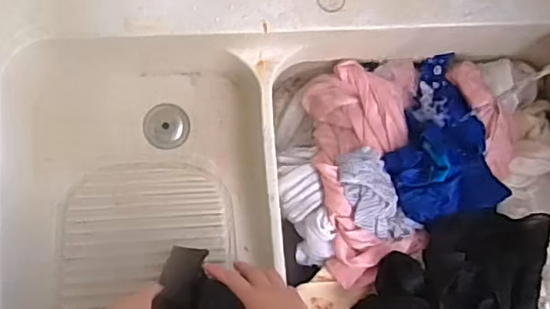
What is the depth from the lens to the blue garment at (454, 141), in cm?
74.0
